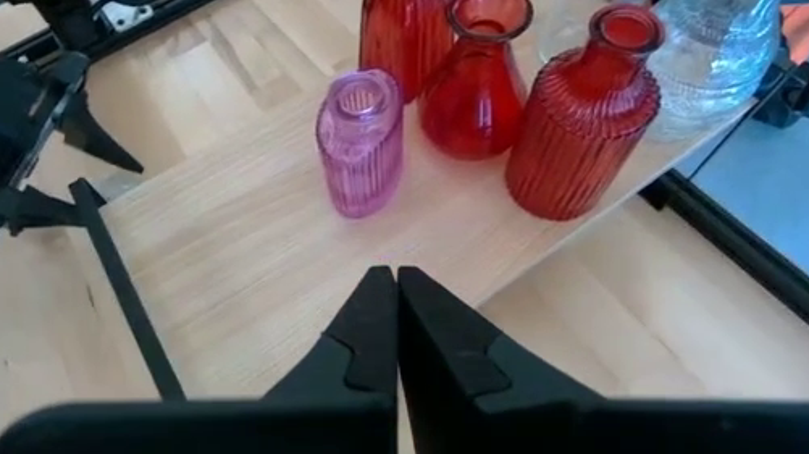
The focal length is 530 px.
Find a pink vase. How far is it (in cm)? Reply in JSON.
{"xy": [360, 141], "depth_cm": 28.2}
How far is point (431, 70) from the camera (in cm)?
34.0
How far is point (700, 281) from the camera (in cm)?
43.3
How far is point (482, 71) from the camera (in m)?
0.283
